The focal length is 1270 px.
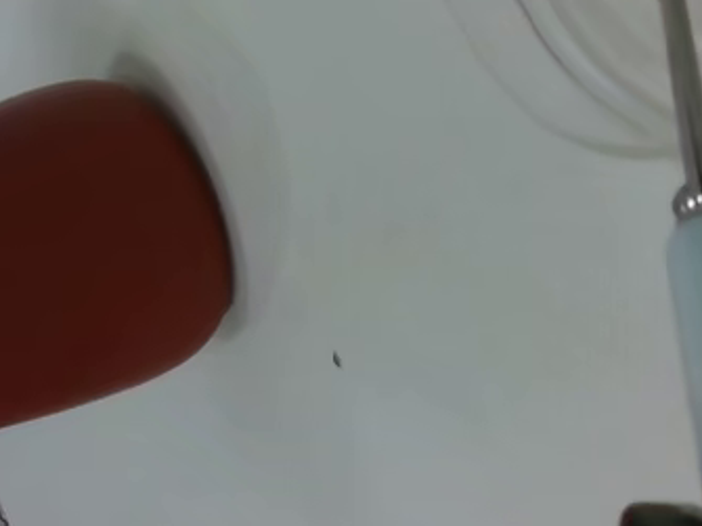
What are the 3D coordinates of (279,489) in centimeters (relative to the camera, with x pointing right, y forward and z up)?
(-2.3, 40.9, -7.3)

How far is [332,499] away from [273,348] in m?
0.05

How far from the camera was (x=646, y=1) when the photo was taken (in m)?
0.20

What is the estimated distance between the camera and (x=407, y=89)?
0.857ft

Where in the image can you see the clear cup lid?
[537, 7]

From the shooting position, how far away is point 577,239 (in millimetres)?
233

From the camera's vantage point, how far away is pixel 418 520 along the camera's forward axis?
0.33m

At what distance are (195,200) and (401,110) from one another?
4.19 inches

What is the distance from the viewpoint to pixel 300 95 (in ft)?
0.99

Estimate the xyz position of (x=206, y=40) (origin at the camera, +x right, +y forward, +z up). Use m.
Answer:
(-0.038, 0.333, 0.059)

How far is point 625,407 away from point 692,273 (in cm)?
11.2

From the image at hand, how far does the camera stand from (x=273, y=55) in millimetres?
304

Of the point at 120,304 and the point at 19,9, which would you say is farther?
the point at 19,9

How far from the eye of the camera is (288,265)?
0.34 metres

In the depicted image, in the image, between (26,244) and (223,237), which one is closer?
(26,244)

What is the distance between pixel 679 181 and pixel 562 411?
67 millimetres

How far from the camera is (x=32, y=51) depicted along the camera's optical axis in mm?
462

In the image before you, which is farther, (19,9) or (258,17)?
(19,9)
